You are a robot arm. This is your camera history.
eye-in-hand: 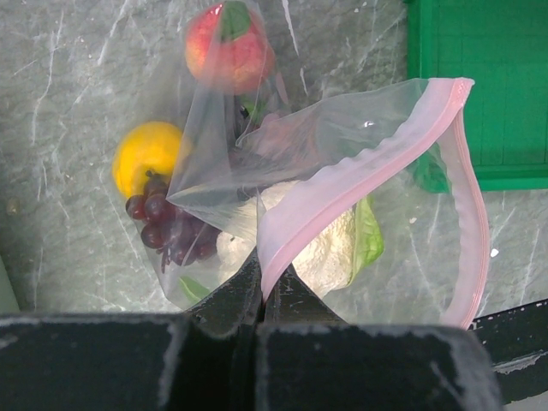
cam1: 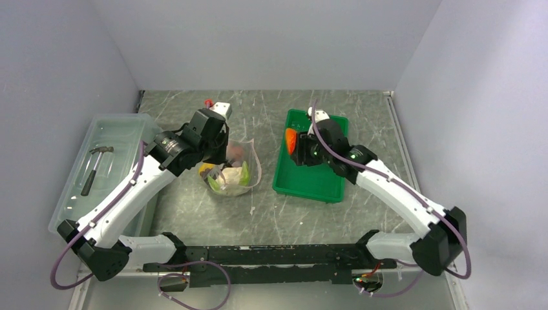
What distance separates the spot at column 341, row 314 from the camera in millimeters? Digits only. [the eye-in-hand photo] 412
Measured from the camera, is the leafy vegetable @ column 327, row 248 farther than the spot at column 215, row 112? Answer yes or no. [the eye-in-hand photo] no
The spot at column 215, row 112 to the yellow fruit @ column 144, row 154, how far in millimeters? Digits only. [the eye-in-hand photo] 69
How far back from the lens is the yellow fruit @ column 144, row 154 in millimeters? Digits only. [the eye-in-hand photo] 308
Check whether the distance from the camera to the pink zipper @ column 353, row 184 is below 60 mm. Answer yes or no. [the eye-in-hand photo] no
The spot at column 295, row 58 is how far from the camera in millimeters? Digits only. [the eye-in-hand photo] 375
